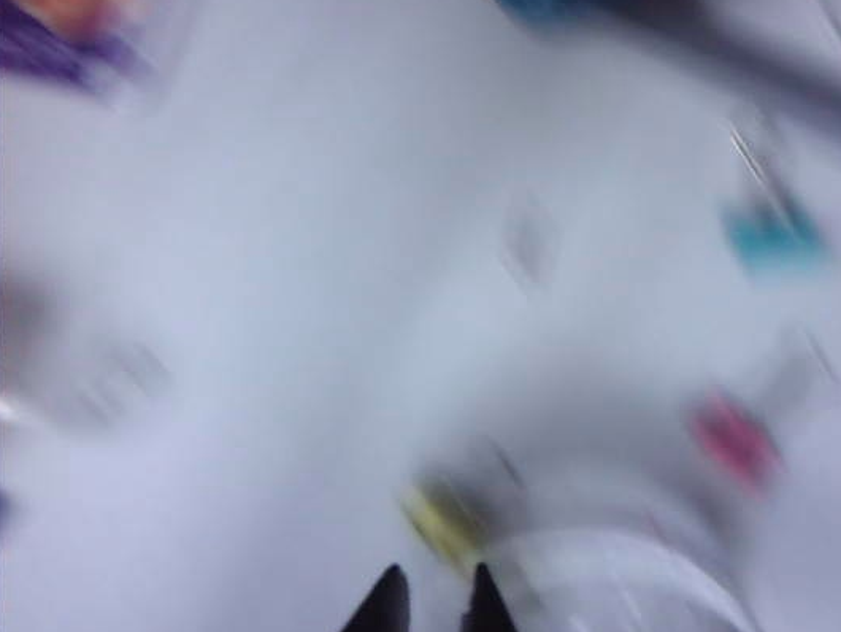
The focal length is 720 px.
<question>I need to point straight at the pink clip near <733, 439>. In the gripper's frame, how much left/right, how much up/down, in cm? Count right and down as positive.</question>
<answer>7.7, 7.5</answer>
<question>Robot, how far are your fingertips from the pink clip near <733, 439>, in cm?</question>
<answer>15.3</answer>
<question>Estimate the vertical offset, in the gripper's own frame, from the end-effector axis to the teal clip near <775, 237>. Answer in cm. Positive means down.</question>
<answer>2.7</answer>
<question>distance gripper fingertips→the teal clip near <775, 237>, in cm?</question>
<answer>18.0</answer>
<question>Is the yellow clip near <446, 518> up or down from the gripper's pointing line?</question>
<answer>down</answer>
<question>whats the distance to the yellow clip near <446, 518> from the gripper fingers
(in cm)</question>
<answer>14.0</answer>
